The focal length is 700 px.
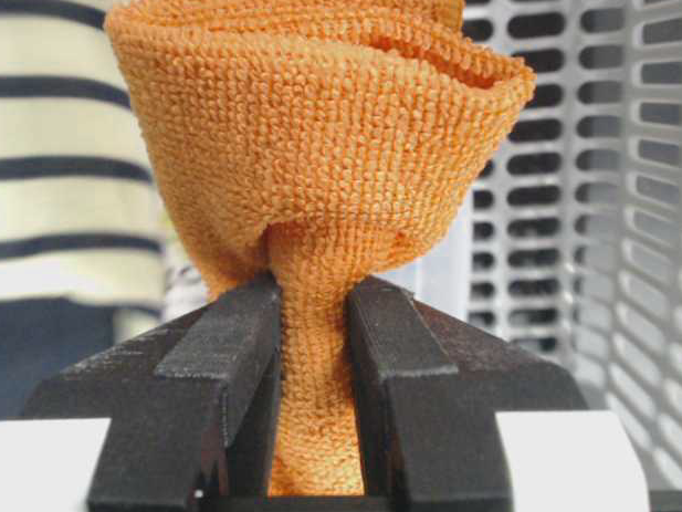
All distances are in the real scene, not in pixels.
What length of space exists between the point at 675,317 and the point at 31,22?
0.773 ft

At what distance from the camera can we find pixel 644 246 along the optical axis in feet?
0.92

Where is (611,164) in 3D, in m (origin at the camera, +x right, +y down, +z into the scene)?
(0.115, -0.039, 0.299)

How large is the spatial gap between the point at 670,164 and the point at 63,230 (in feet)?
0.69

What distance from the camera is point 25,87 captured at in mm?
175

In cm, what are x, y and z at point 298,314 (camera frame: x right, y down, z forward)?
(-0.8, 1.2, 13.9)

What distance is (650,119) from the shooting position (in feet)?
0.88

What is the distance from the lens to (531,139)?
308 millimetres

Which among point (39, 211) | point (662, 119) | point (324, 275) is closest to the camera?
point (324, 275)

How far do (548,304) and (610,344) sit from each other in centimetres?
3.4

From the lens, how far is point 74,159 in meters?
0.18

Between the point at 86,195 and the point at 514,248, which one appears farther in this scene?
the point at 514,248

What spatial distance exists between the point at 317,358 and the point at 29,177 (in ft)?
0.30

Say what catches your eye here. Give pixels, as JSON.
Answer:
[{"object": "orange cloth", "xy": [322, 157]}]

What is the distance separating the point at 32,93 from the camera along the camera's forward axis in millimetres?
176

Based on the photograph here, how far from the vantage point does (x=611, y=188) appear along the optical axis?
0.30 m

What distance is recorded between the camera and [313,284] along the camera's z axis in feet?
0.44

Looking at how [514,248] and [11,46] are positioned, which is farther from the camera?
[514,248]
